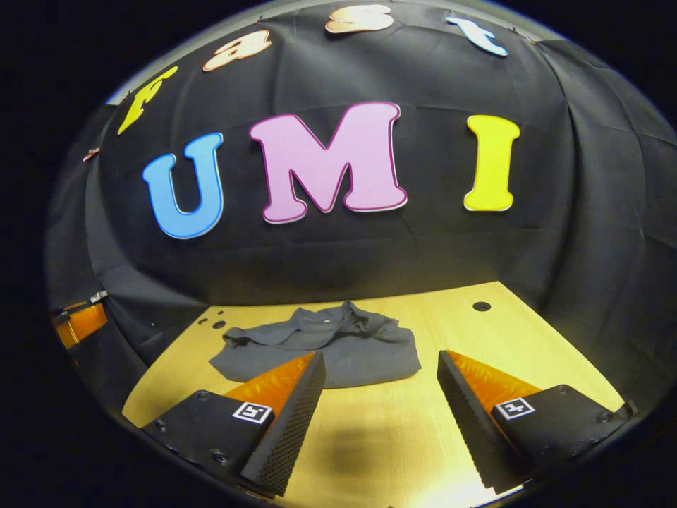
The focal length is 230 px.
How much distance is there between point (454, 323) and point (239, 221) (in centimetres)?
65.8

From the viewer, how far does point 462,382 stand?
0.09 m

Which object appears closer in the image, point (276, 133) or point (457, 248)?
point (276, 133)

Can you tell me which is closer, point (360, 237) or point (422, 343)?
point (422, 343)

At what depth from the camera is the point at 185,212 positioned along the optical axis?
57.3 cm

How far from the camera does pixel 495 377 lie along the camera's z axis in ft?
0.27

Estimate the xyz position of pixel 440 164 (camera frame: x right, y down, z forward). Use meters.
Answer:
(0.244, -0.259, 0.482)

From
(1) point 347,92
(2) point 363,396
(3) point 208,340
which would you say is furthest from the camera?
(3) point 208,340

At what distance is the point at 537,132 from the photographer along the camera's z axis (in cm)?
38.5

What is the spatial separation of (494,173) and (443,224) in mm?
227

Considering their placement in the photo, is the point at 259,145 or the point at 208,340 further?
the point at 208,340

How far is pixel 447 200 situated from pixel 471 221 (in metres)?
0.11

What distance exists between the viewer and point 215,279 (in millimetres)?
713

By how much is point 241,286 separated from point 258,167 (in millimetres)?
441

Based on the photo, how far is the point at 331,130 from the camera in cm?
47.0

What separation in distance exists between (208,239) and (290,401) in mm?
676

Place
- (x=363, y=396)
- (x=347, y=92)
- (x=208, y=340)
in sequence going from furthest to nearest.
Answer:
(x=208, y=340)
(x=347, y=92)
(x=363, y=396)

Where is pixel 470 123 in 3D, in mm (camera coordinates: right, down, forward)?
(318, -390, 419)

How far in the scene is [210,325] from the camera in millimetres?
679

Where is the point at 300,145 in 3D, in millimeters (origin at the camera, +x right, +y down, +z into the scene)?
(-101, -294, 487)

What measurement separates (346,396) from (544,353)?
0.44 m

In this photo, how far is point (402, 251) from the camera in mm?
610

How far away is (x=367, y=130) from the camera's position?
0.46 m
